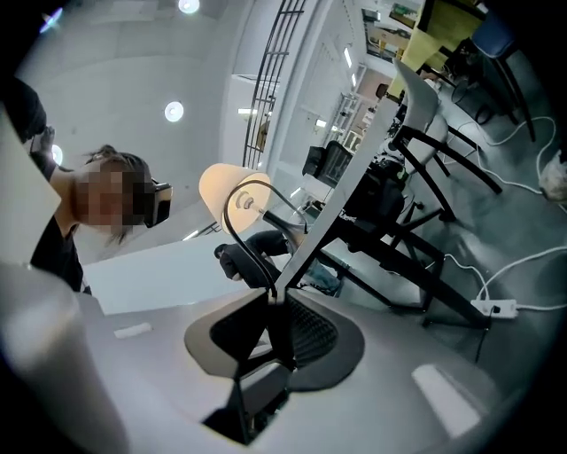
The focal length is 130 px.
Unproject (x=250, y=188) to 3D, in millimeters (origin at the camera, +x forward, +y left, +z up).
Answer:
(391, 89, 111)

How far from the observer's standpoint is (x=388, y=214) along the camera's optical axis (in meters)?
0.555

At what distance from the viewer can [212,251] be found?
2244 mm

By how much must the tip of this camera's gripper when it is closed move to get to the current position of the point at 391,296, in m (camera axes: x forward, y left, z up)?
(0.610, -0.783, -0.443)

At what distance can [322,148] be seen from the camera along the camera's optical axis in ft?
3.417

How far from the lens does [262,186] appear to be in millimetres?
420

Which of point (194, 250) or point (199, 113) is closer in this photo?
point (194, 250)

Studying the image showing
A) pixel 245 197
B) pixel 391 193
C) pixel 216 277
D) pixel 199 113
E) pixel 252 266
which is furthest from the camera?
pixel 199 113

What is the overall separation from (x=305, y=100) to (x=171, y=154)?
4140mm

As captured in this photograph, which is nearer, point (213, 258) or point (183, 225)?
point (213, 258)

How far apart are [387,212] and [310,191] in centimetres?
40.9

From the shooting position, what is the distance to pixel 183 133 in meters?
3.121

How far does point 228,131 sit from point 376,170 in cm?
505.2

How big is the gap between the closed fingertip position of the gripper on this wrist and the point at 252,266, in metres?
1.236

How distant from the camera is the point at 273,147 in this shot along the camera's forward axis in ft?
10.390

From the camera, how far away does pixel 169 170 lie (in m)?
3.557

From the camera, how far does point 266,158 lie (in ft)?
11.102

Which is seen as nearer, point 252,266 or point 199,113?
point 252,266

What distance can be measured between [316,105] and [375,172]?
3611 millimetres

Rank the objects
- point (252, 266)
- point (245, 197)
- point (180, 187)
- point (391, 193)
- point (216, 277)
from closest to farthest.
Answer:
point (245, 197) → point (391, 193) → point (252, 266) → point (216, 277) → point (180, 187)

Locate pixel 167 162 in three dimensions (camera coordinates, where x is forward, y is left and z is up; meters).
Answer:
(3.335, 3.575, 2.007)

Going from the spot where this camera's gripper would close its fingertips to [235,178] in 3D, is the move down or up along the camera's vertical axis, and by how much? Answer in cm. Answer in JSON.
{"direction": "up", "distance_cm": 17.0}

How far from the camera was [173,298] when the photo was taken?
58.96 inches

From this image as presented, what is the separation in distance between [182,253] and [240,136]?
4.440m

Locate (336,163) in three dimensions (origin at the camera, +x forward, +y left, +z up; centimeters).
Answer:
(106.3, -49.0, 54.0)

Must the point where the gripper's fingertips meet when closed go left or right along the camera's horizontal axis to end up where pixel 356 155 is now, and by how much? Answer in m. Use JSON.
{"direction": "right", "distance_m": 0.066}

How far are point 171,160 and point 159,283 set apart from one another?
3.868 meters
